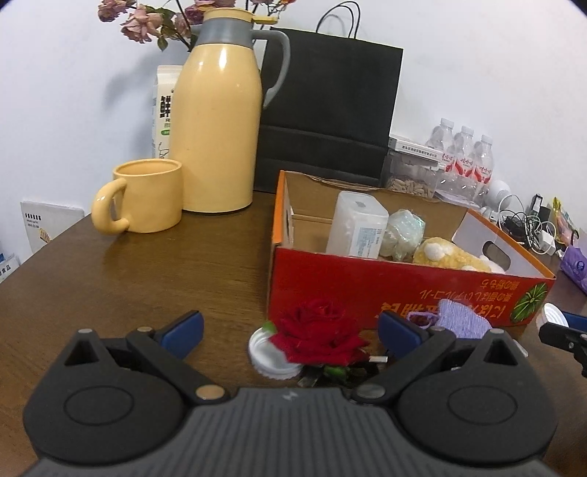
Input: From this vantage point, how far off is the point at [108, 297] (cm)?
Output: That's 20.7 cm.
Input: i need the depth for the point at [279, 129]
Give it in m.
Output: 0.475 m.
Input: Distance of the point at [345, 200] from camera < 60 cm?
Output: yes
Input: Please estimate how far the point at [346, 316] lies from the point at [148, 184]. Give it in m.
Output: That's roughly 0.259 m.
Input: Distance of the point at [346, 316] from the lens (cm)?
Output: I'd say 21.4 cm.
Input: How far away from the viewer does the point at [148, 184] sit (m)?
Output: 0.286 m, roughly.
